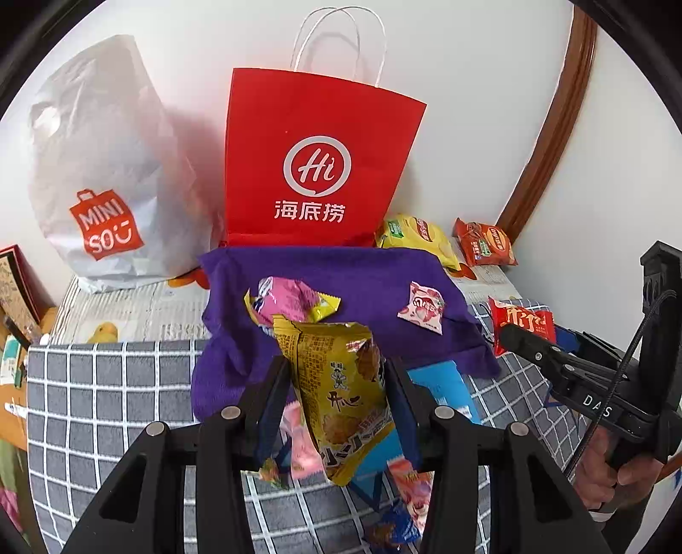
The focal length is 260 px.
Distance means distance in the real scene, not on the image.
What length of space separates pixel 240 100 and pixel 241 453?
0.297 metres

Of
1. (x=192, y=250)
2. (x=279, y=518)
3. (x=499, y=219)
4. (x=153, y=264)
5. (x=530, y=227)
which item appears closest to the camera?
(x=279, y=518)

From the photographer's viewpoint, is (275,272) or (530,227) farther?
(530,227)

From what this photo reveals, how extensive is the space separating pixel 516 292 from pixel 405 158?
432mm

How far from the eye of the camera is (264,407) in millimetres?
76

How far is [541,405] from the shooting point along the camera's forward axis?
295 mm

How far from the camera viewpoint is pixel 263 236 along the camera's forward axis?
352mm

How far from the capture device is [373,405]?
9.8cm

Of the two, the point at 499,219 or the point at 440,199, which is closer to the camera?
the point at 440,199

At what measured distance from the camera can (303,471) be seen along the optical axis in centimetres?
18.9

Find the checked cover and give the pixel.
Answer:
[107, 384]

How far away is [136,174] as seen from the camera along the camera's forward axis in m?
0.183

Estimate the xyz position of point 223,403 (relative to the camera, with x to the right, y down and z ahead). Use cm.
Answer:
(-10.1, 9.5, 20.4)

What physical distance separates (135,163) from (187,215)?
106mm

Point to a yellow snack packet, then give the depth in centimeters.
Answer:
[341, 384], 9.3 centimeters

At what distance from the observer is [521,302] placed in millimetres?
470

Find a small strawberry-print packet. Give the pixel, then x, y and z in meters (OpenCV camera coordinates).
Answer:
(422, 307), at (0.122, 0.016, 0.359)

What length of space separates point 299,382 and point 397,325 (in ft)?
0.859

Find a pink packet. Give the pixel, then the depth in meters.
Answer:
[290, 298], 0.256 meters

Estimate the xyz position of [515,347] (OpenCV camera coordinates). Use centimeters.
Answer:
(12.6, 3.6, 15.0)

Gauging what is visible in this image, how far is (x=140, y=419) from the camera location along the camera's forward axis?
18.6 cm

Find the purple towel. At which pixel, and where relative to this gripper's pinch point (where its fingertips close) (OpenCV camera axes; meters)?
[362, 277], offset (0.041, -0.063, 0.268)

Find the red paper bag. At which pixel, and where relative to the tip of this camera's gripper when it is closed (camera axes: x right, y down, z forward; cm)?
[316, 162], offset (-2.4, -19.7, 15.9)
